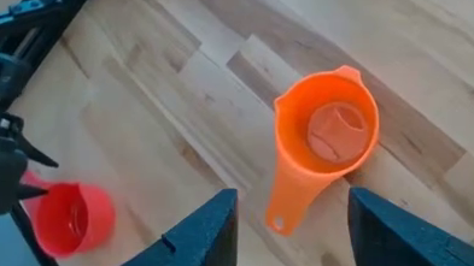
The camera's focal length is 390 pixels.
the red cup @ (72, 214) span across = 92 mm
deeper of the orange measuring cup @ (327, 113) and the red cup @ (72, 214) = the red cup
